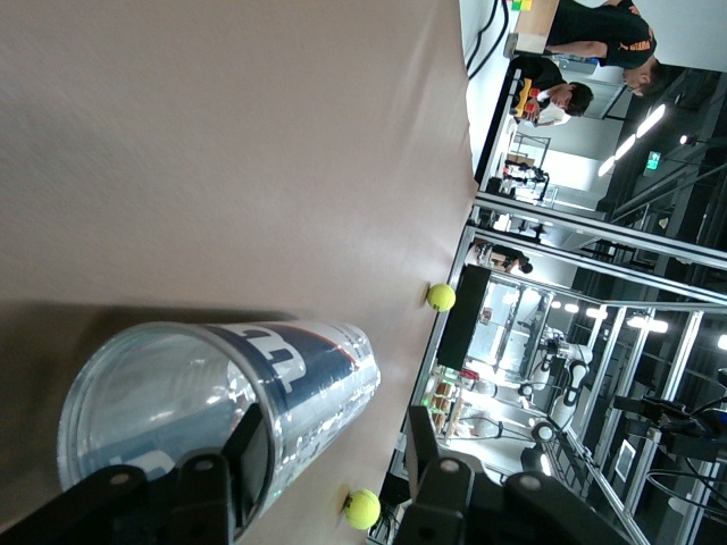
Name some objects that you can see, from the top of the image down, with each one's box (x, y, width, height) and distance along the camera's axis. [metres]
- yellow tennis ball: [427, 283, 29, 29], 1.044 m
- clear plastic container: [58, 321, 321, 194], 0.181 m
- yellow tennis ball: [344, 489, 37, 41], 0.818 m

